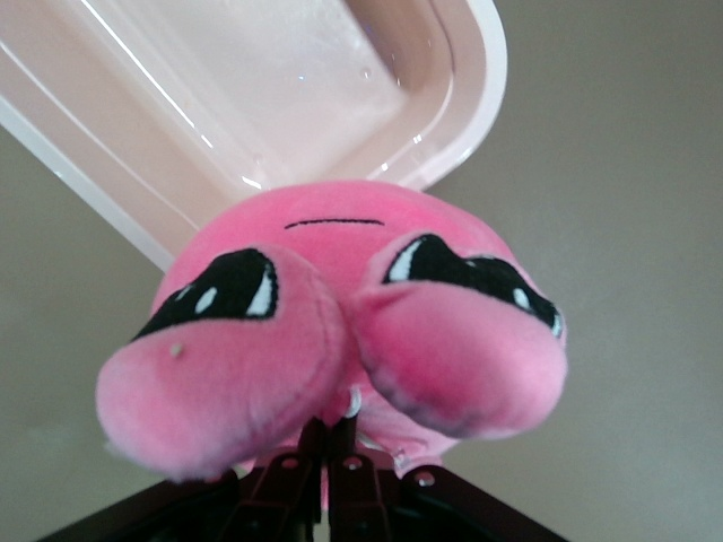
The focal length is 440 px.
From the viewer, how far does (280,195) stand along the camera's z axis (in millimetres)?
194

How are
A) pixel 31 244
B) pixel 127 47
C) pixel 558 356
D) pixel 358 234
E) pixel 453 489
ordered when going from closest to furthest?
pixel 453 489 < pixel 558 356 < pixel 358 234 < pixel 127 47 < pixel 31 244

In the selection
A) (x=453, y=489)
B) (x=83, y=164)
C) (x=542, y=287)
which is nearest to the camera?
(x=453, y=489)

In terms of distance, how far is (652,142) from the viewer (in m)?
0.416

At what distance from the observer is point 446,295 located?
0.130 meters

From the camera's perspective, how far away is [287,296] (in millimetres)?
134

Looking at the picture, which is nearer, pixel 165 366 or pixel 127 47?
pixel 165 366

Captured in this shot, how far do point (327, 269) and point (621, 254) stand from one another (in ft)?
1.365

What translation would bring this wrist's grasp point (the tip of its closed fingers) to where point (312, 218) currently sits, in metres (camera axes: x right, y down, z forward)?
(-0.011, -0.082, 0.017)

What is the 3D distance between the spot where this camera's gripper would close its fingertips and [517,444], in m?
0.473

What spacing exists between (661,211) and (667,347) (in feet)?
0.593

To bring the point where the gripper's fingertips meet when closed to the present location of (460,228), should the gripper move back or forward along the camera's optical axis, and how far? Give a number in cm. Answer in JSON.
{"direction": "forward", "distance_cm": 2.2}

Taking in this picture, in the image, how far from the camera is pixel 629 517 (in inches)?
25.57

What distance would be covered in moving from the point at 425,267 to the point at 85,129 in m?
0.249

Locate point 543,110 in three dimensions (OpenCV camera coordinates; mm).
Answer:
(162, -147, 391)

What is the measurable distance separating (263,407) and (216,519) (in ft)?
0.093

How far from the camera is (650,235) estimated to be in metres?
0.457

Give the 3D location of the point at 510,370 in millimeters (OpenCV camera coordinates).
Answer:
(40, 27, 119)

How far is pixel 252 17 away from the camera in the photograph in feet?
1.096

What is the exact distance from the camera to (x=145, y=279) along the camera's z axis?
1.341ft

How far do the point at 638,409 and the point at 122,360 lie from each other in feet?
2.062

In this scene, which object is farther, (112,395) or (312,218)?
(312,218)

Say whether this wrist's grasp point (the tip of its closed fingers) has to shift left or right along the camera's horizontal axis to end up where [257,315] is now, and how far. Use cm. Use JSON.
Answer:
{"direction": "left", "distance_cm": 2.0}

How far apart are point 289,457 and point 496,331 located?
0.067 m

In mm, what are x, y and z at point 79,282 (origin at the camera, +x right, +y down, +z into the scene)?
(-265, 9, 403)

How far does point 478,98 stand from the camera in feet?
0.813

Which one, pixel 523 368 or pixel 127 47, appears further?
pixel 127 47
